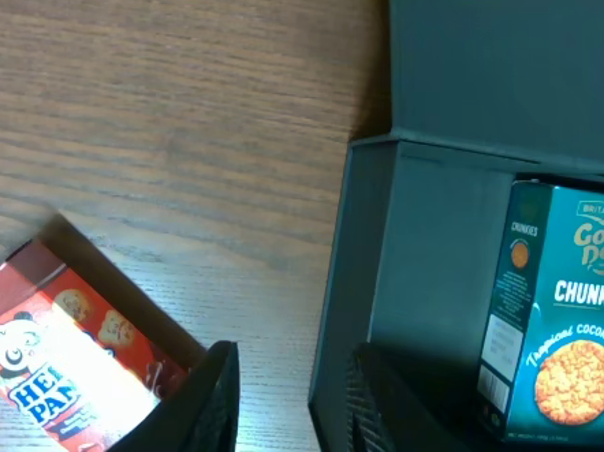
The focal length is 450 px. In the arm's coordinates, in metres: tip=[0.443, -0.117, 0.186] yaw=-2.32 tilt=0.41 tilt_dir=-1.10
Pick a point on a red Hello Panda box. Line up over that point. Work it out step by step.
Red Hello Panda box: pixel (36, 335)
Going straight down, the gripper lands at: (244, 236)
Offset right in the picture ≈ -0.113 m
Offset up in the picture ≈ -0.047 m
Picture right, in the arm's axes = (cos(yaw), sin(yaw)) = (cos(-2.32), sin(-2.32)) = (-0.681, -0.732)
Picture up, in the arm's axes = (-sin(yaw), cos(yaw)) = (0.732, -0.681)
Move = offset right × picture right + offset up × picture up = -0.113 × (-0.681, -0.732) + (-0.047) × (0.732, -0.681) = (0.043, 0.115) m
New position = tip + move = (0.443, -0.117) + (0.043, 0.115) = (0.486, -0.002) m
Distance to move = √(0.043² + 0.115²) = 0.123 m
Lined up before moving (within 0.02 m)? 0.123 ≥ 0.02, so no
